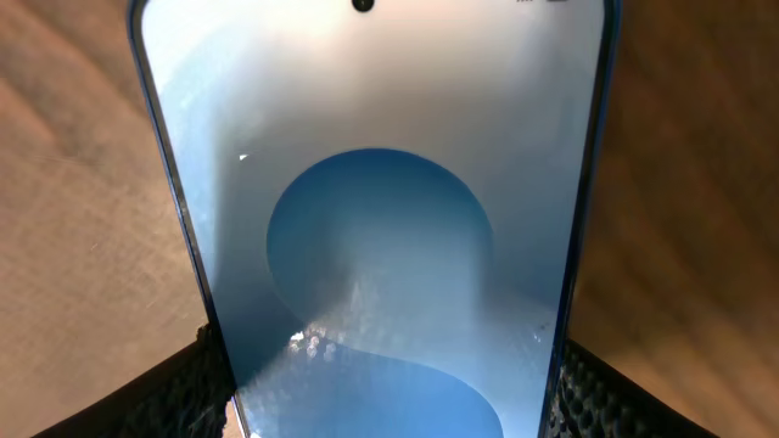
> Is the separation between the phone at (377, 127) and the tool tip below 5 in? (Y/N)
Y
